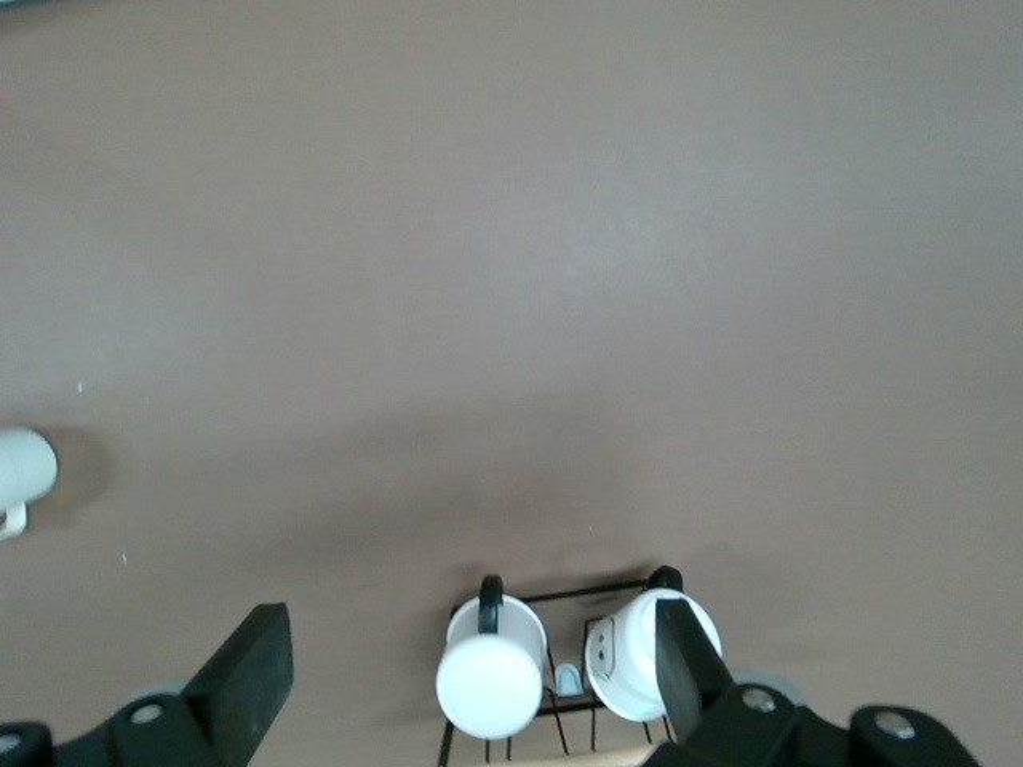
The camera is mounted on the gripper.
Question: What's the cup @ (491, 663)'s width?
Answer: 7.9 centimeters

